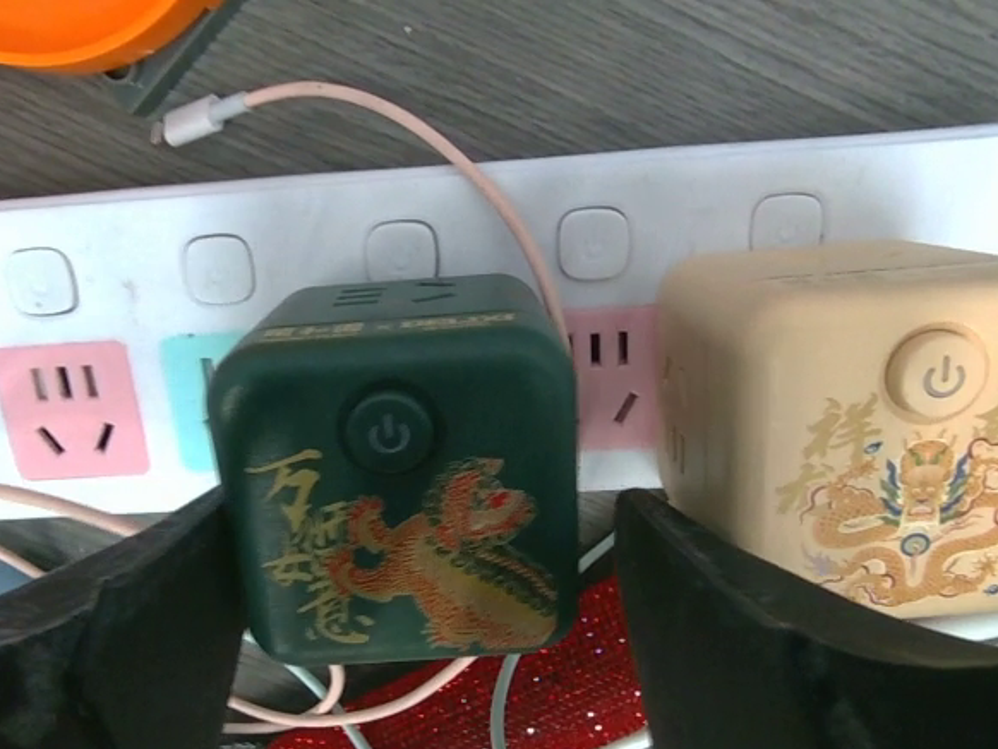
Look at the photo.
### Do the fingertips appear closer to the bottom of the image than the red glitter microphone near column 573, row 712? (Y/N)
N.

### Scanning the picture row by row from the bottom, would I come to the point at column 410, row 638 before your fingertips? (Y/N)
Y.

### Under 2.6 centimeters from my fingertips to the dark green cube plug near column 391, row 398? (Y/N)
N

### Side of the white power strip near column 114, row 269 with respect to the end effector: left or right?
My answer: left.

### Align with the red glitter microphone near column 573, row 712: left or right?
That's right.

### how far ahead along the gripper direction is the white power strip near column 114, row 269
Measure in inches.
2.0 inches along the approach axis.

